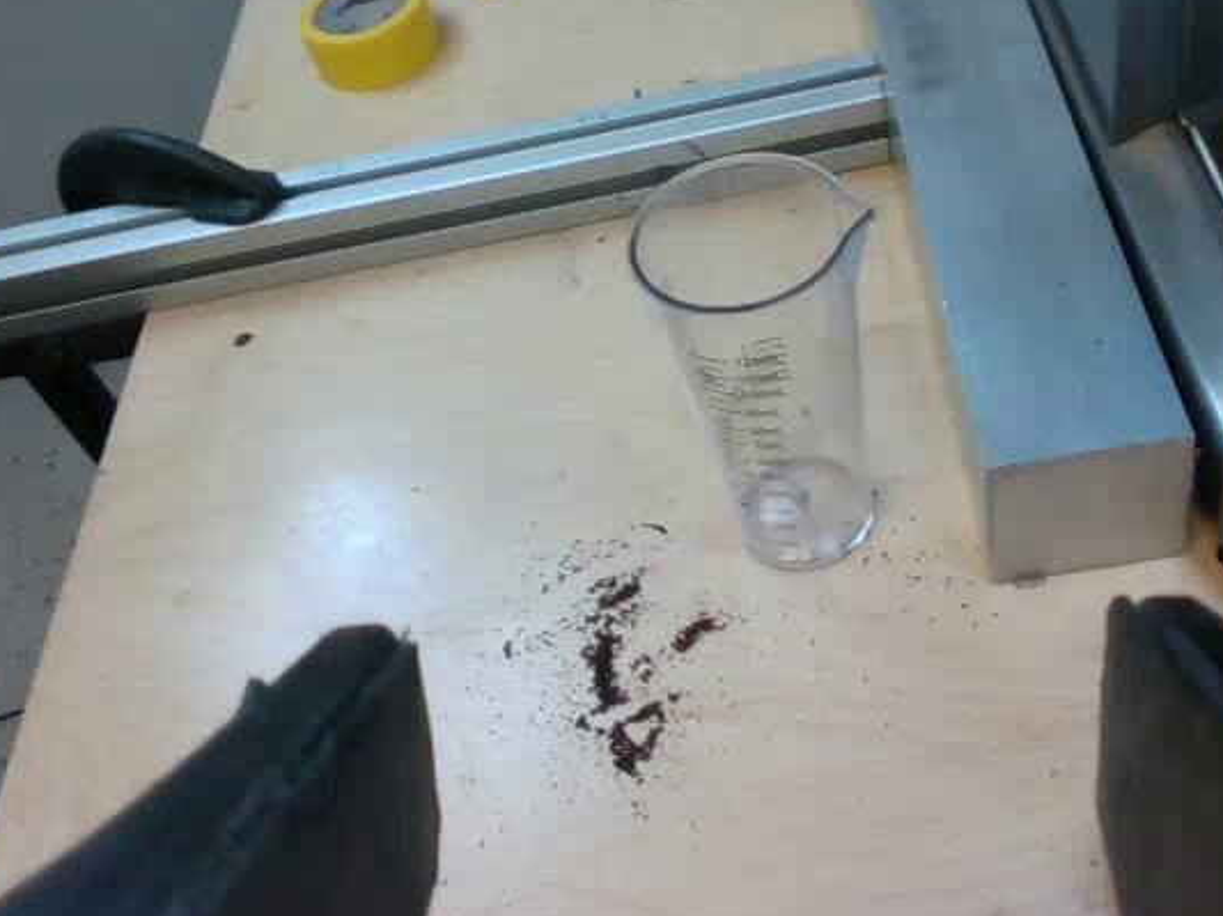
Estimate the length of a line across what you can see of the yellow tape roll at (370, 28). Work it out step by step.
Real span ~ 5.2 cm
Edge pixels: (312, 55), (429, 7)
Apparent span = sqrt((429 - 312)**2 + (55 - 7)**2) = 126 px
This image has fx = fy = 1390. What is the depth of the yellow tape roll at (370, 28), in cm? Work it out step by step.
Depth = focal length * real span / apparent span = 1390 * 5.2 / 126 = 57.4 cm
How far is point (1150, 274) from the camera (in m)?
0.37
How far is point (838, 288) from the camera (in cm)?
31.3
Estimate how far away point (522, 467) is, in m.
0.43
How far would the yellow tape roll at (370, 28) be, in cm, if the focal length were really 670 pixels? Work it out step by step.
Depth = focal length * real span / apparent span = 670 * 5.2 / 126 = 27.7 cm
